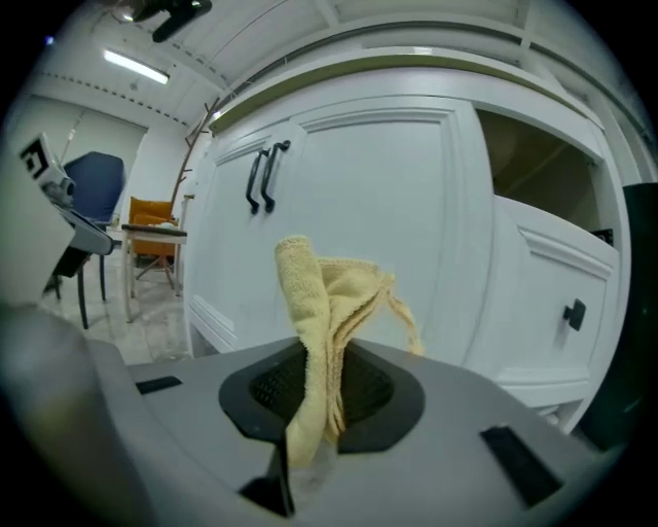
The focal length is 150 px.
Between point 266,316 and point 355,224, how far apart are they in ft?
0.61

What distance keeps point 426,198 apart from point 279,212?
0.19 m

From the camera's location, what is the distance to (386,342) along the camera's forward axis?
0.15 metres

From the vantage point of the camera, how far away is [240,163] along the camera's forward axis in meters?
0.28

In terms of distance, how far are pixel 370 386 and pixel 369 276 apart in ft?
0.22

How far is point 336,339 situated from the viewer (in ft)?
0.30

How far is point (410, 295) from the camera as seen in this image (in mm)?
143

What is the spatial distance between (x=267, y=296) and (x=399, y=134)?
28.3 cm

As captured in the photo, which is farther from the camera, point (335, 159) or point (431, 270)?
point (335, 159)

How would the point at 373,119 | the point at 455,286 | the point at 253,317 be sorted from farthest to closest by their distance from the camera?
the point at 253,317 > the point at 373,119 > the point at 455,286

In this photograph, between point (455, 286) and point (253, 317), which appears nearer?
point (455, 286)

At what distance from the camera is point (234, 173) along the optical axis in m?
0.28

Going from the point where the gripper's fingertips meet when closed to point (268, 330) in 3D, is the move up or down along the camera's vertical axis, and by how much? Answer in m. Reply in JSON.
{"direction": "down", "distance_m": 0.058}

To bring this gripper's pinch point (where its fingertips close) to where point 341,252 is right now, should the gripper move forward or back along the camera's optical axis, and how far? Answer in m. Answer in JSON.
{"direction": "forward", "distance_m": 0.068}

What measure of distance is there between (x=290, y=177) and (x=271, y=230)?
83 mm

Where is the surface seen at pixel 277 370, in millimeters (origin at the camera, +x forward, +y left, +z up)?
(61, 24, -52)

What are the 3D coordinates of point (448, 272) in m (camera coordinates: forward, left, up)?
(0.128, -0.116, -0.012)

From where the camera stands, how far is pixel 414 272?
0.14m

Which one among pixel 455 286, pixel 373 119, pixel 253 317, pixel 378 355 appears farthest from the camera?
pixel 253 317

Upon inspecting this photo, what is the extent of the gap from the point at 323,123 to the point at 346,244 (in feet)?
0.63

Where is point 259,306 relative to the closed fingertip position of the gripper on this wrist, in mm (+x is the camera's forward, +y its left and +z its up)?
(121, 103, -21)

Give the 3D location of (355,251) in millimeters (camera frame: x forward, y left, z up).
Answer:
(169, -29, 8)

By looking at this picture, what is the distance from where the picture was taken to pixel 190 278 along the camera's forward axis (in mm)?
355

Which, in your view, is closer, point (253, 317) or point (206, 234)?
point (253, 317)

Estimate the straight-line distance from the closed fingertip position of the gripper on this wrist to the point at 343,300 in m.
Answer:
0.03

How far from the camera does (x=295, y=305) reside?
0.09 m

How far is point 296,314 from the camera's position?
3.70 inches
